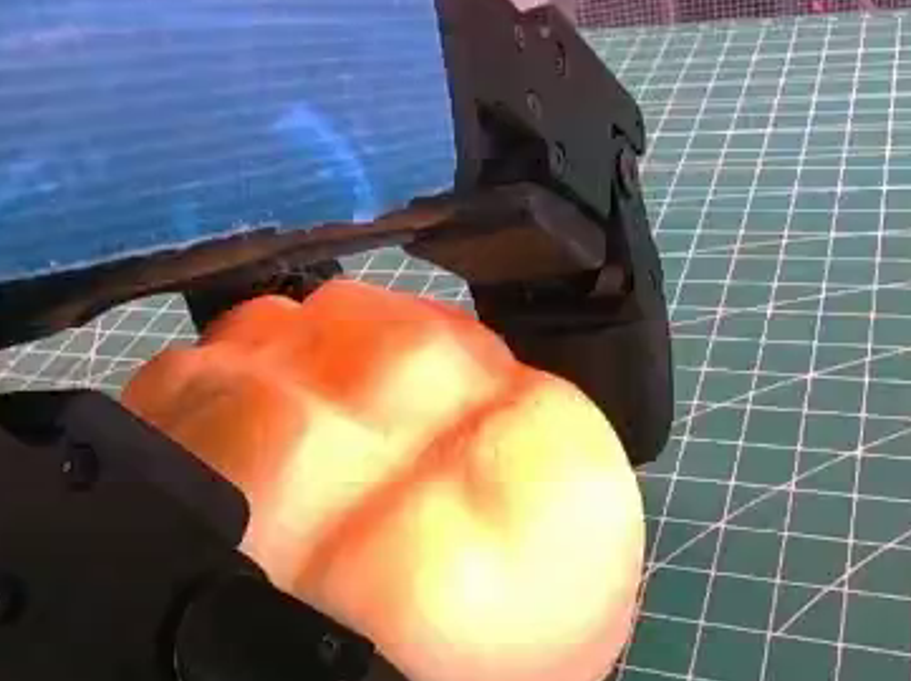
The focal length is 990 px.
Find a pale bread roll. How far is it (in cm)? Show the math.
Pixel: (432, 515)
Endpoints: (231, 313), (620, 657)
Apparent size = sqrt((620 - 231)^2 + (657 - 313)^2) = 519 px
True size ≈ 7.1 cm
Depth = focal length * true size / apparent size = 990 * 7.1 / 519 = 13.5 cm
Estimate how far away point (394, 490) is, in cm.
12.6
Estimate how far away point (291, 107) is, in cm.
7.5
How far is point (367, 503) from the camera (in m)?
0.124
